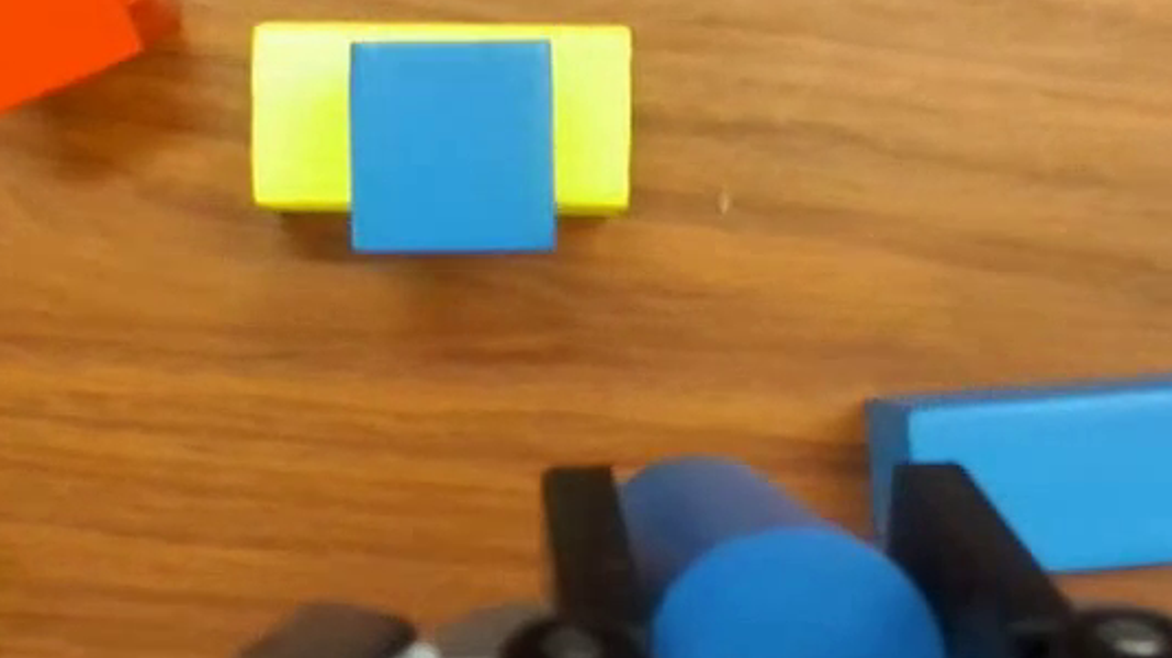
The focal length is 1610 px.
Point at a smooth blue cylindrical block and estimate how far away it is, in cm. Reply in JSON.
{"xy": [793, 621], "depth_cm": 14.7}
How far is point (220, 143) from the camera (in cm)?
29.4
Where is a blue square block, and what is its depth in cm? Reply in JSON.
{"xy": [451, 101], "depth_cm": 23.6}
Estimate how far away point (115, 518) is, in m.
0.300
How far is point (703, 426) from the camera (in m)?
0.298
